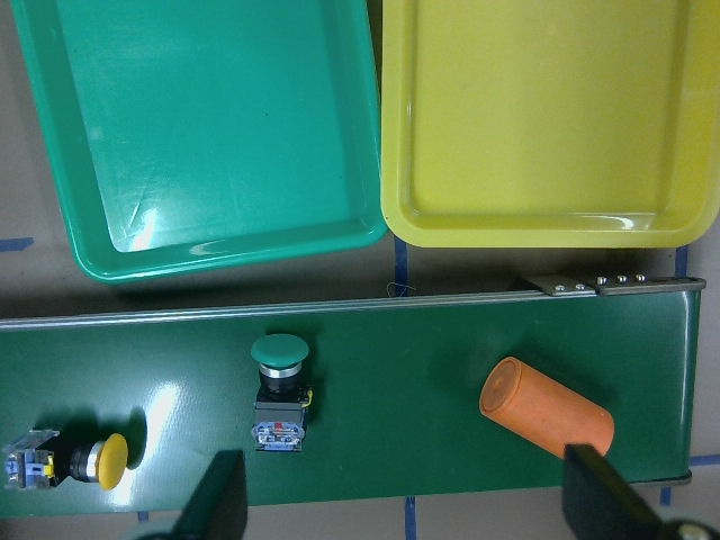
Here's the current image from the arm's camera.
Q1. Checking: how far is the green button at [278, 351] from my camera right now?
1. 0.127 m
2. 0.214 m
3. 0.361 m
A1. 3

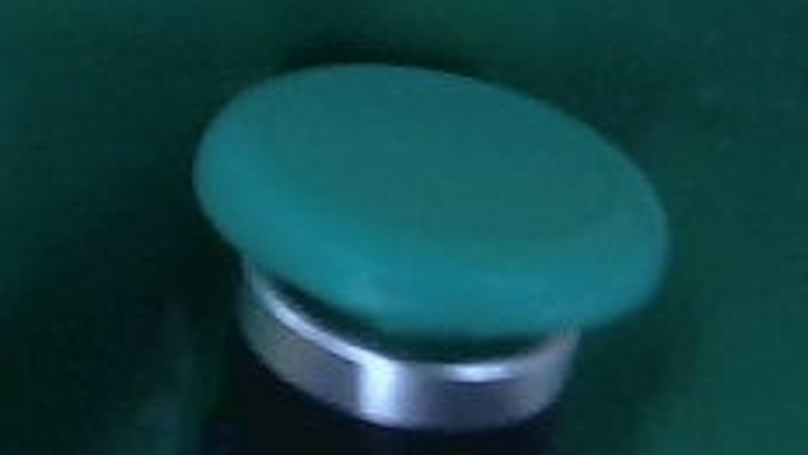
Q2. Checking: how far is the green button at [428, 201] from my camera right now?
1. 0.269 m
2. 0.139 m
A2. 2

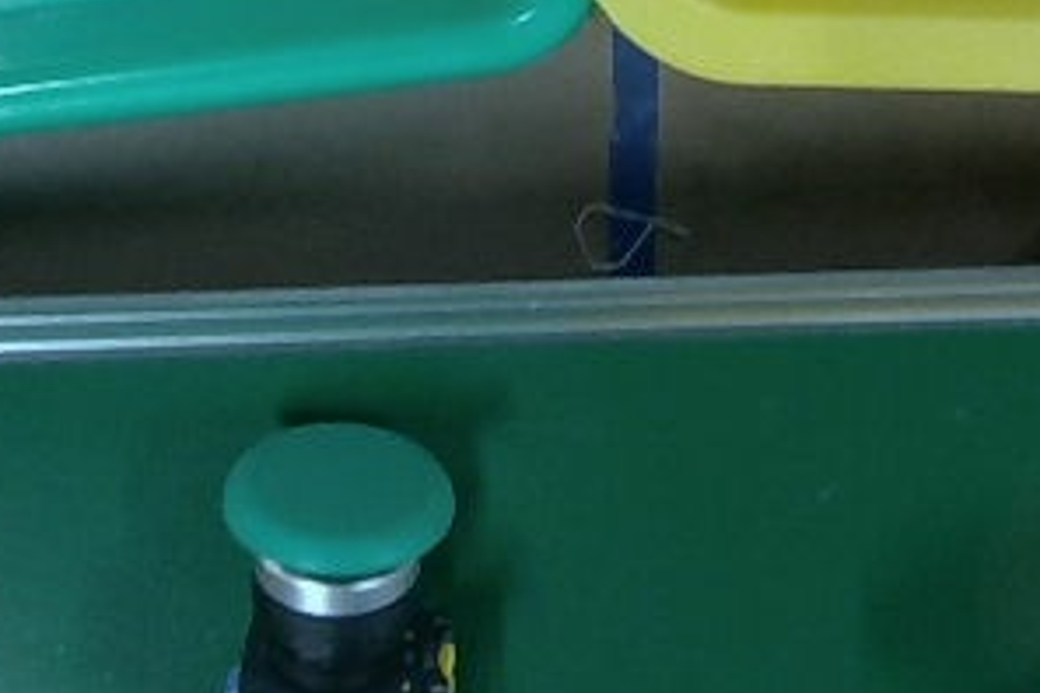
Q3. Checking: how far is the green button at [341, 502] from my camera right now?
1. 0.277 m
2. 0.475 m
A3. 1

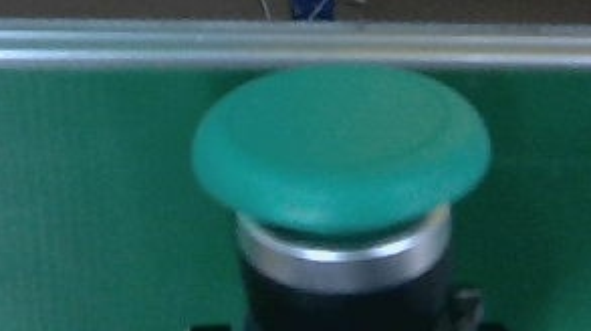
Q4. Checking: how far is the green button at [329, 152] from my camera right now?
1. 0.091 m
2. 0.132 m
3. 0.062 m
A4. 2

